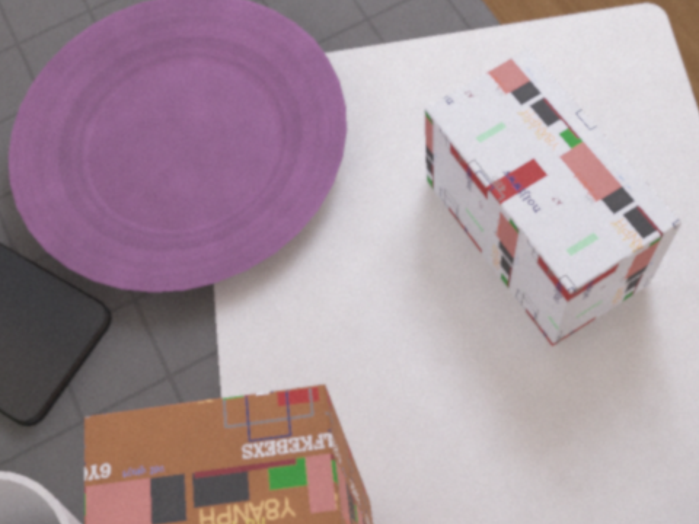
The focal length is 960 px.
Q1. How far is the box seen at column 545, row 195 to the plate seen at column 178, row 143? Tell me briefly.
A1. Best guess: 22.9 centimeters.

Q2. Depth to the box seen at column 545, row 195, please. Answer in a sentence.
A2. It's 45.3 centimeters away.

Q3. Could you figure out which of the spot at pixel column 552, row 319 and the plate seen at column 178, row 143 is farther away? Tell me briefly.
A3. The plate seen at column 178, row 143.

